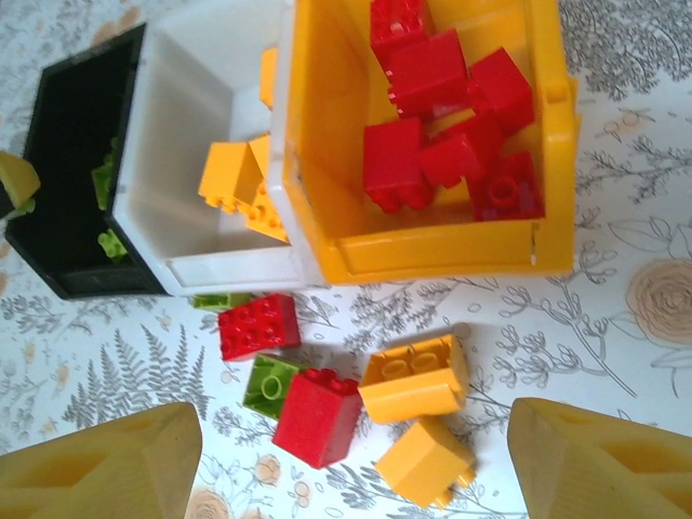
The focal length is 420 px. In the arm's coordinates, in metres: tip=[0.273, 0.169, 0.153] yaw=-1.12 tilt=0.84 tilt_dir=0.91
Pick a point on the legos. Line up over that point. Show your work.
Legos: pixel (413, 376)
Spot straight below the gripper: (468, 400)
Error right in the image ~ -0.020 m
Error up in the image ~ 0.012 m
Image right, in the arm's axes = (cos(yaw), sin(yaw)) = (cos(-1.12), sin(-1.12)) = (0.436, -0.900)
Image up, in the arm's axes = (-sin(yaw), cos(yaw)) = (0.900, 0.436)
Move = error right * image right + error up * image up = -0.020 * (0.436, -0.900) + 0.012 * (0.900, 0.436) = (0.002, 0.023) m
Target = tip + move = (0.273, 0.169) + (0.002, 0.023) = (0.275, 0.192) m
Distance to move = sqrt(0.002**2 + 0.023**2) = 0.023 m
Lined up before the move (within 0.02 m)? 0.023 >= 0.02, so no
